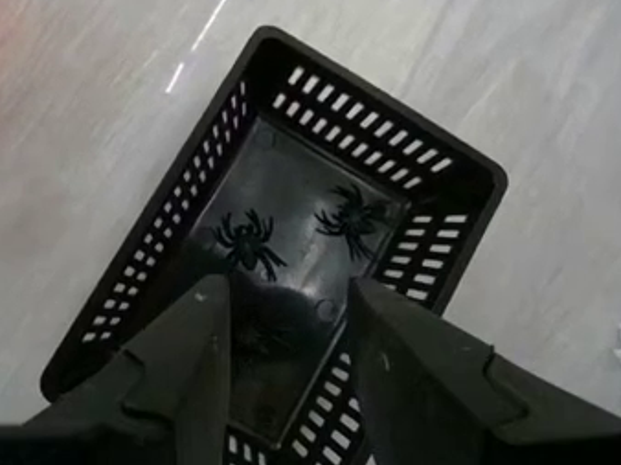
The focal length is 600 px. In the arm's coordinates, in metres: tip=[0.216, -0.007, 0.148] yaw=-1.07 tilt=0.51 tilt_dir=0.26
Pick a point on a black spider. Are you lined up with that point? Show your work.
Black spider: at (245, 238)
Spot straight below the gripper: (215, 295)
Offset right in the picture ≈ 0.013 m
Offset up in the picture ≈ 0.024 m
Picture right, in the arm's axes = (cos(yaw), sin(yaw)) = (cos(-1.07), sin(-1.07)) = (0.480, -0.877)
Picture up, in the arm's axes = (-sin(yaw), cos(yaw)) = (0.877, 0.480)
Move = offset right × picture right + offset up × picture up = 0.013 × (0.480, -0.877) + 0.024 × (0.877, 0.480) = (0.027, 0.000) m
New position = tip + move = (0.216, -0.007) + (0.027, 0.000) = (0.243, -0.007) m
Distance to move = √(0.027² + 0.000²) = 0.027 m
Lined up (within 0.02 m)? 0.027 ≥ 0.02, so no
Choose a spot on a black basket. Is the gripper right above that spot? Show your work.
Black basket: at (307, 140)
Spot straight below the gripper: (215, 295)
Offset right in the picture ≈ 0.041 m
Offset up in the picture ≈ 0.068 m
Picture right, in the arm's axes = (cos(yaw), sin(yaw)) = (cos(-1.07), sin(-1.07)) = (0.480, -0.877)
Picture up, in the arm's axes = (-sin(yaw), cos(yaw)) = (0.877, 0.480)
Move = offset right × picture right + offset up × picture up = 0.041 × (0.480, -0.877) + 0.068 × (0.877, 0.480) = (0.079, -0.003) m
New position = tip + move = (0.216, -0.007) + (0.079, -0.003) = (0.295, -0.010) m
Distance to move = √(0.079² + (-0.003)²) = 0.079 m
Lined up (within 0.02 m)? 0.079 ≥ 0.02, so no
